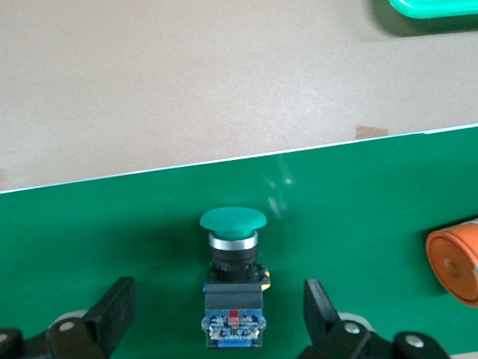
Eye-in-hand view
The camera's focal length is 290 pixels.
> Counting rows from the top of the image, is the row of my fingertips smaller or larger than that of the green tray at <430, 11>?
The row number is larger for the fingertips.
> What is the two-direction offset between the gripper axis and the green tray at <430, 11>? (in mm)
Aligning the claw with the green tray at <430, 11> in the end effector's frame takes 161 millimeters right and 184 millimeters up.
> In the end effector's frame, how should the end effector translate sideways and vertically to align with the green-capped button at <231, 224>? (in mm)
Move the gripper 6 millimeters right and 33 millimeters up.
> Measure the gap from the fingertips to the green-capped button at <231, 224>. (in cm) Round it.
Roughly 4 centimeters.
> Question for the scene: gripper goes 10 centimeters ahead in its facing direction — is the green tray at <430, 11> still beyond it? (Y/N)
N
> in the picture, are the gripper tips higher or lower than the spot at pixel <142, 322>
The gripper tips are higher in the picture.
